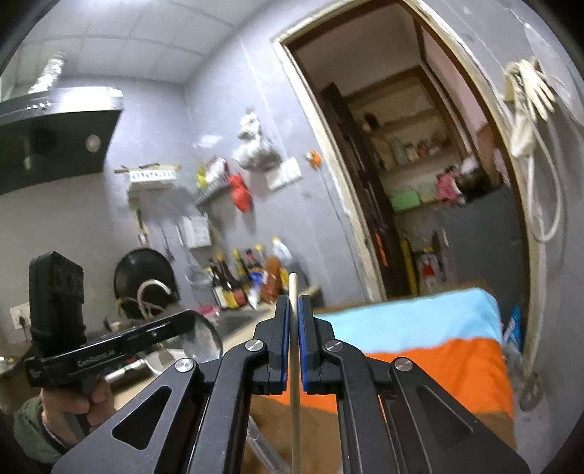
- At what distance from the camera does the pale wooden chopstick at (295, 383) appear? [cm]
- 9.1 cm.
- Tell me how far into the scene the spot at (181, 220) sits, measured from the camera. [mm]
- 1094 mm.
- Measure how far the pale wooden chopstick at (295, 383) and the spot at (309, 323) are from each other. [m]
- 0.031 m.
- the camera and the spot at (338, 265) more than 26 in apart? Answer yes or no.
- Yes.
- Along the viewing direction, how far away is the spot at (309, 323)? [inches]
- 3.8 in.
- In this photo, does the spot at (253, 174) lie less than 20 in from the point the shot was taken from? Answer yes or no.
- No.
